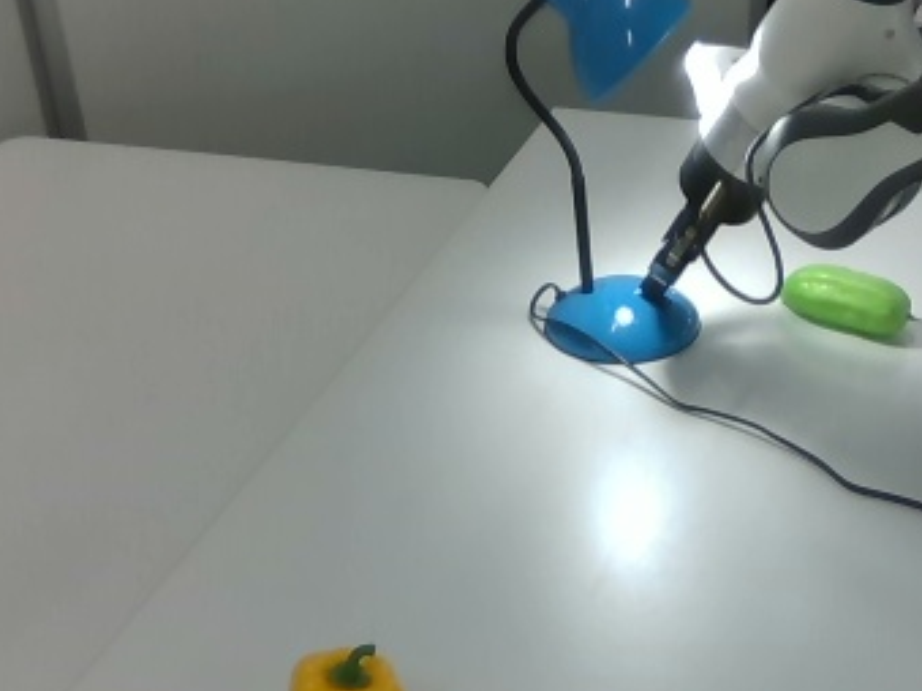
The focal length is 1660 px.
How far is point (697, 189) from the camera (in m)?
1.34
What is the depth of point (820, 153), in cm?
114.8
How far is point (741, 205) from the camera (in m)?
1.34
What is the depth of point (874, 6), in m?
1.18
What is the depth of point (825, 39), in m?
1.20
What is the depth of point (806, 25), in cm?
119.7
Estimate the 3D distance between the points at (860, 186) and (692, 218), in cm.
23.7
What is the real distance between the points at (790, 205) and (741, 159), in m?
0.13
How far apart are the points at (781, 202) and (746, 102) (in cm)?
12.6
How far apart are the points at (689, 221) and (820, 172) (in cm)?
22.3
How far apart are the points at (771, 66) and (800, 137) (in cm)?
10.3
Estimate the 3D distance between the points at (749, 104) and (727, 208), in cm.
10.1
